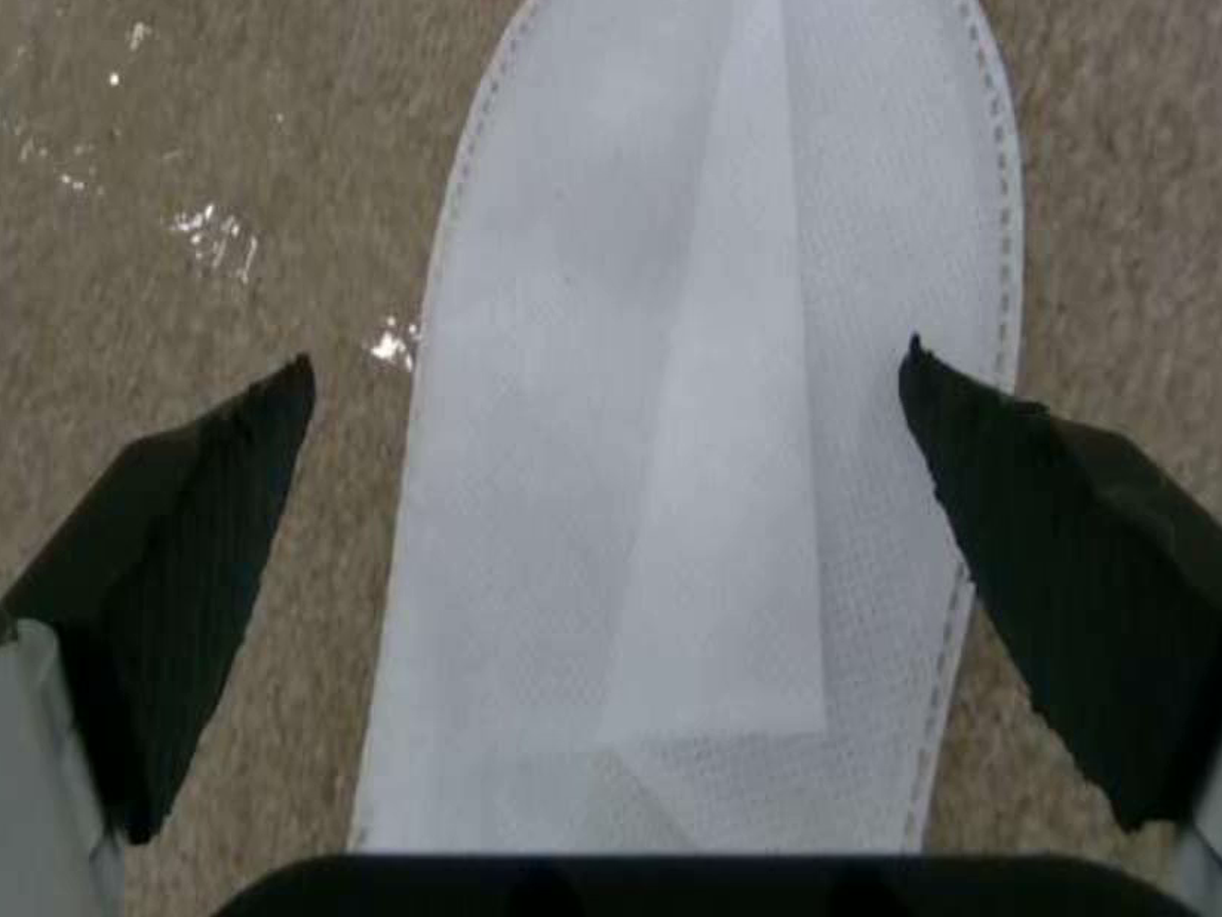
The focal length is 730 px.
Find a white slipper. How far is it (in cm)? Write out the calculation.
Pixel: (682, 597)
Endpoints: (423, 325), (894, 390)
Size in the image = sqrt((894 - 423)^2 + (390 - 325)^2) = 475 px
Physical size ≈ 9.2 cm
Distance = focal length * physical size / size in the image = 730 * 9.2 / 475 = 14.1 cm
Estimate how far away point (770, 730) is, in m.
0.122
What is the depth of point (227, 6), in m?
0.200
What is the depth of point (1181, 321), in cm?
11.5
